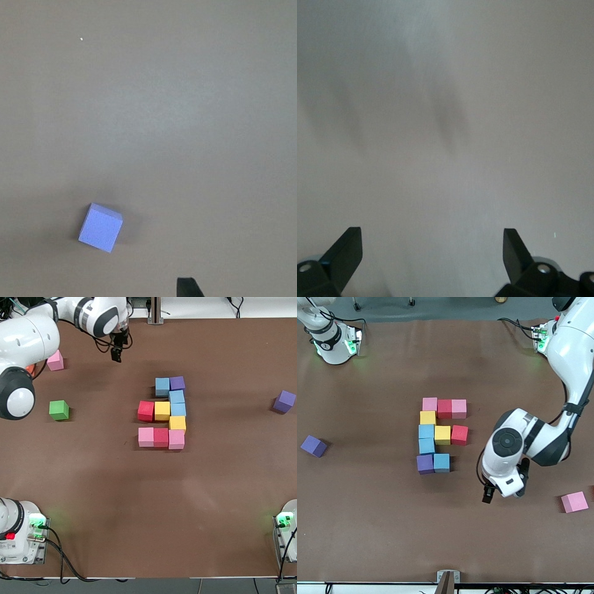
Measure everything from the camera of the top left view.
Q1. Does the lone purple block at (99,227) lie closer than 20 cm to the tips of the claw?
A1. No

